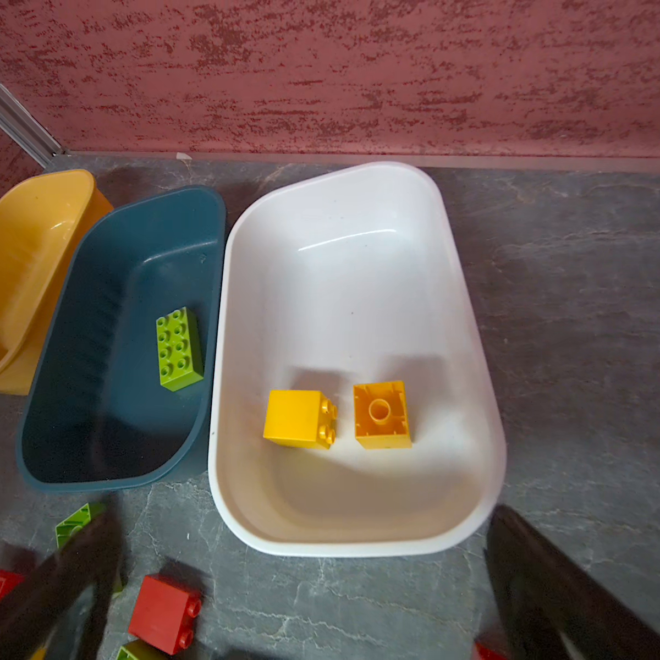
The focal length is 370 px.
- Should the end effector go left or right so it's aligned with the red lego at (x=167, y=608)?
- left
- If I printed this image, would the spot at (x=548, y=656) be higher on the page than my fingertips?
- no
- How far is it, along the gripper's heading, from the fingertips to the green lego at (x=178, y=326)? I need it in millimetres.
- 233 millimetres
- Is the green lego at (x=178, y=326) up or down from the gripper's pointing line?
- down
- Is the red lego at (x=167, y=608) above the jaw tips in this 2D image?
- no
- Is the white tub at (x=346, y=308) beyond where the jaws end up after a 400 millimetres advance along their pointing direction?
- no
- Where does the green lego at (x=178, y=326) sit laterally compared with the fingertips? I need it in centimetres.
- left: 10.3 centimetres
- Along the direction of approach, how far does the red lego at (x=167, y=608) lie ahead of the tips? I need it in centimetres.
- 7.8 centimetres
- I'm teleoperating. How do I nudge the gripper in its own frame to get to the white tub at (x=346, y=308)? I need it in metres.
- right: 0.044 metres / down: 0.044 metres / forward: 0.220 metres
